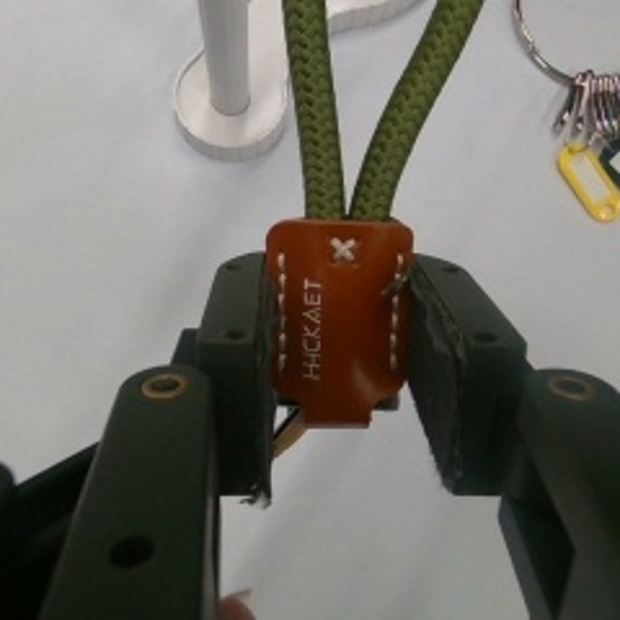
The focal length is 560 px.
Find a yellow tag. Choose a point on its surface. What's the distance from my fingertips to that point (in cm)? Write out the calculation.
Where the fingertips would meet: at (327, 286), depth: about 10.8 cm
Yellow tag: at (592, 187), depth: about 30.6 cm
Ahead = object depth - fingertip depth = 30.6 - 10.8 = 19.8 cm
Right of the fingertips: about 15.4 cm
Down from the fingertips: about -6.3 cm
Distance = sqrt(ahead^2 + right^2 + down^2) = sqrt(19.8^2 + 15.4^2 + (-6.3)^2) = 25.9 cm
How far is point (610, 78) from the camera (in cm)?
31.3
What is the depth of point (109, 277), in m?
0.276
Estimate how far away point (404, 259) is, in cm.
9.8
